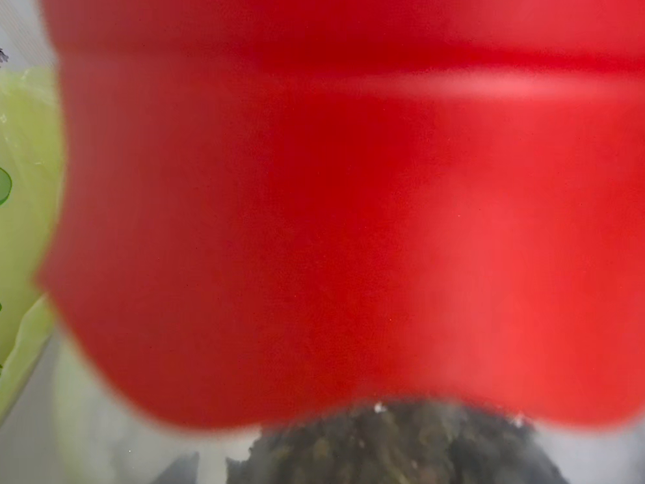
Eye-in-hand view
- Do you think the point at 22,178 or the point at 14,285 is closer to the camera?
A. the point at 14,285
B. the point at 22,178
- B. the point at 22,178
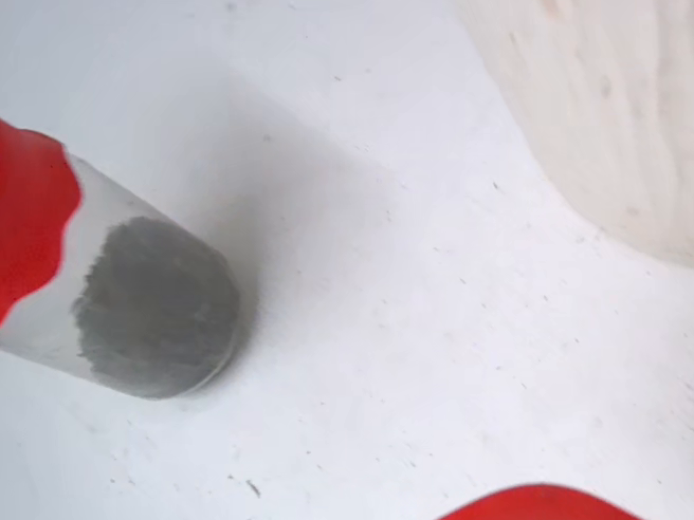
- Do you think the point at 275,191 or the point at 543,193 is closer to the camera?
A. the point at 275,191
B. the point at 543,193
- B. the point at 543,193
